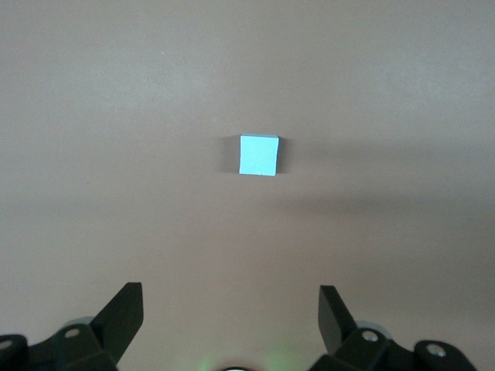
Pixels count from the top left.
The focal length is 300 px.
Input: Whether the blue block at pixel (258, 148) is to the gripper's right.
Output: yes
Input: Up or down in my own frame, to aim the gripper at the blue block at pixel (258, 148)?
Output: up
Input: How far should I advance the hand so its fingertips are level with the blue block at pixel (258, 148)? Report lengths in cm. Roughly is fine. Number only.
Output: 32
